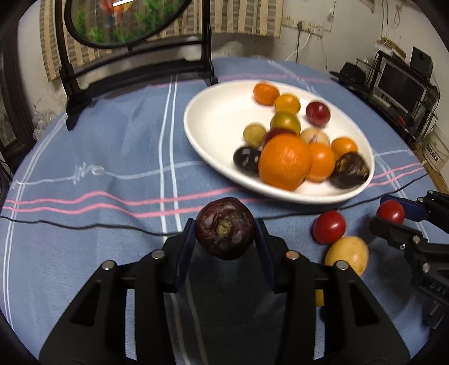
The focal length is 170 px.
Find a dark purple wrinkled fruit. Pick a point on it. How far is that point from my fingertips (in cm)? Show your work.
Where the fingertips would meet: pixel (223, 223), depth ≈ 13.1 cm
Dark purple wrinkled fruit: pixel (225, 228), depth ≈ 10.4 cm
Ahead = object depth − fingertip depth = 10.4 − 13.1 = -2.7 cm
Right of the fingertips ≈ 0.1 cm
Down from the fingertips ≈ -0.3 cm
Total distance = √(ahead² + right² + down²) = √((-2.7)² + 0.1² + (-0.3)²) = 2.7 cm
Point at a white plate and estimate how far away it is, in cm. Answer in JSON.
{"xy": [217, 116], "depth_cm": 23.1}
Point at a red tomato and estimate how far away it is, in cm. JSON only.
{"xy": [329, 226], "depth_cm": 12.0}
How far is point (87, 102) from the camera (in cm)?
29.8
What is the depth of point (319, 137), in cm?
17.1
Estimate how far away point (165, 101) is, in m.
0.29
